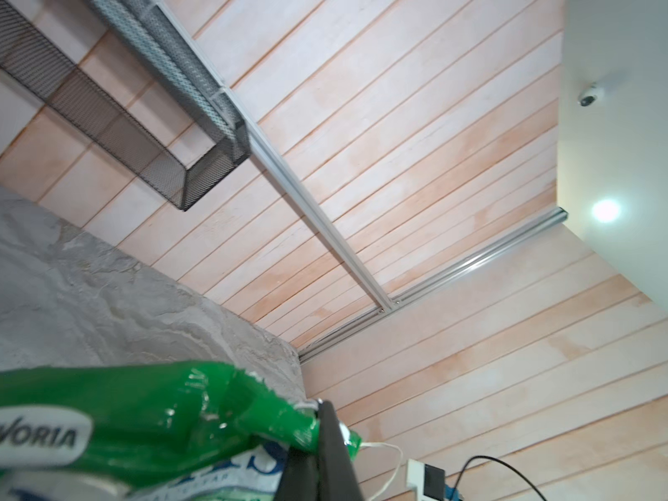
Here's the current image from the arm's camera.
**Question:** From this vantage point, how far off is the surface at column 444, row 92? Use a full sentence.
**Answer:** The surface at column 444, row 92 appears at a camera distance of 578 mm.

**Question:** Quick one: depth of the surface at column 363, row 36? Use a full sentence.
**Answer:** The depth of the surface at column 363, row 36 is 471 mm.

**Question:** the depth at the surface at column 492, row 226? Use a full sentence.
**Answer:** The z-distance from the camera to the surface at column 492, row 226 is 891 mm.

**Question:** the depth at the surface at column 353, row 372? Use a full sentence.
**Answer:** The depth of the surface at column 353, row 372 is 954 mm.

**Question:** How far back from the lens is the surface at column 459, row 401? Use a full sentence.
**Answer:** The surface at column 459, row 401 has a depth from the camera of 785 mm.

